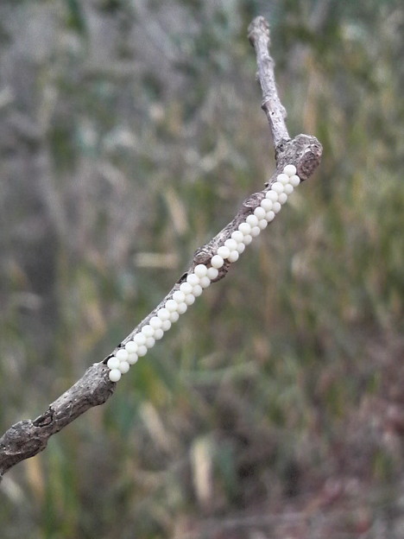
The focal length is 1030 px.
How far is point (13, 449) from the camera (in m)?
0.137
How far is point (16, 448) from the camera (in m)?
0.137
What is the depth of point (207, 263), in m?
0.143
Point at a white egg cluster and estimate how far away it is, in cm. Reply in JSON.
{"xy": [204, 274], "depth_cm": 14.2}
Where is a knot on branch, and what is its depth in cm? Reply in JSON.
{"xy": [299, 154], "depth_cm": 14.4}
